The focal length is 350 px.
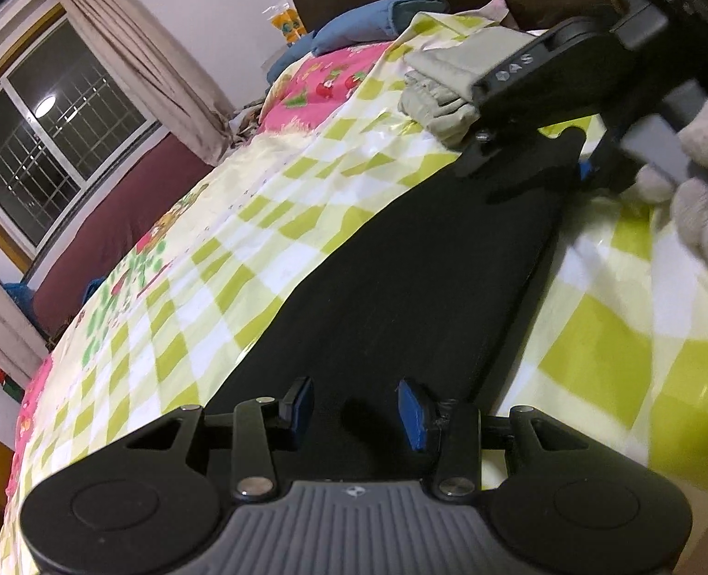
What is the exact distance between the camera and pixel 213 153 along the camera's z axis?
6.269 feet

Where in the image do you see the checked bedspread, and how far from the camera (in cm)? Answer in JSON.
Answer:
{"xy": [204, 279], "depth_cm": 44.1}

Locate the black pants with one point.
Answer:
(411, 302)

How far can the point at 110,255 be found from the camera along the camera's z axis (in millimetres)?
1770

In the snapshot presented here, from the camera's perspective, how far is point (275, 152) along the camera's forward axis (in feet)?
2.374

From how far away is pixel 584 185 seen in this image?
192 millimetres

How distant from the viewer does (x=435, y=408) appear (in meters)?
0.103

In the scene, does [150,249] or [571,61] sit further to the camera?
[150,249]

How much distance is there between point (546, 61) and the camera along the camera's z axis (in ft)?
0.369

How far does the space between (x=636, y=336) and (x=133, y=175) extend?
7.689 feet

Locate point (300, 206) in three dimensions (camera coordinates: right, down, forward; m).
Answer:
(-0.069, -0.104, 0.432)

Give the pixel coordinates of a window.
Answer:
(52, 136)

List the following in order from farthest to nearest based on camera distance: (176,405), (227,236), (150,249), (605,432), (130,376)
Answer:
(150,249)
(227,236)
(130,376)
(176,405)
(605,432)

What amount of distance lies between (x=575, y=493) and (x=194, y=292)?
0.459 meters

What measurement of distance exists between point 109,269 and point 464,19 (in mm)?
2198

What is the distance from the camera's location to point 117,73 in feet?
4.756

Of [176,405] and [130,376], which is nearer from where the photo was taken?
[176,405]

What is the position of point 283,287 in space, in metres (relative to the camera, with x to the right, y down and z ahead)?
(-0.064, 0.000, 0.306)

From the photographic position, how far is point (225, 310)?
34.1cm

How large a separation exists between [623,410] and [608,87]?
16.0 cm
